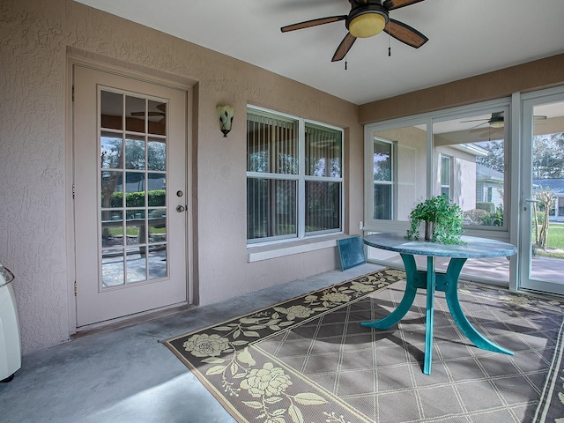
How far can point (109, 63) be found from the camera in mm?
2527

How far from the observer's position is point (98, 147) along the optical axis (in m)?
2.53

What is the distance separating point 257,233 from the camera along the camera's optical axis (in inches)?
148

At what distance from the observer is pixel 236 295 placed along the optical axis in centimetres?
332

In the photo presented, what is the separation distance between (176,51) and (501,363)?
141 inches

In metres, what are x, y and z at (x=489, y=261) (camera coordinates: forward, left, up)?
(4.36, -3.02, -0.72)

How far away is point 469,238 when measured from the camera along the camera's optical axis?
2396 millimetres

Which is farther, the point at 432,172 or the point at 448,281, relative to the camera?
the point at 432,172

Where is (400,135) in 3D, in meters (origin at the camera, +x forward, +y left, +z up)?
(4.70, -1.86, 1.20)

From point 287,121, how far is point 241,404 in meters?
3.35

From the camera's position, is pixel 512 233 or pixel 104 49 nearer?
pixel 104 49

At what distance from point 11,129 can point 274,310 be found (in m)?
2.47

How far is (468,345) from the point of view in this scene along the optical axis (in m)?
2.19

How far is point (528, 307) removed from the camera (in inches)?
117

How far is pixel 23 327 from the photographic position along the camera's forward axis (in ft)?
6.83

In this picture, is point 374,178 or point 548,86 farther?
point 374,178

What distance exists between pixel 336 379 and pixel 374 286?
2.04m

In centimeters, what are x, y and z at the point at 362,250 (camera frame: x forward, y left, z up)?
(495, -133, -65)

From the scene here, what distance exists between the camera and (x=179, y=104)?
3.02 metres

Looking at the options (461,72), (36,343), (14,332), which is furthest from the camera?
(461,72)

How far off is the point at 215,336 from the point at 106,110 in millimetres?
2104

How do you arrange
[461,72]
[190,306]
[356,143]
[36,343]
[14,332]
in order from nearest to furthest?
[14,332]
[36,343]
[190,306]
[461,72]
[356,143]

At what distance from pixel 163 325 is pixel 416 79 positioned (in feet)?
13.3
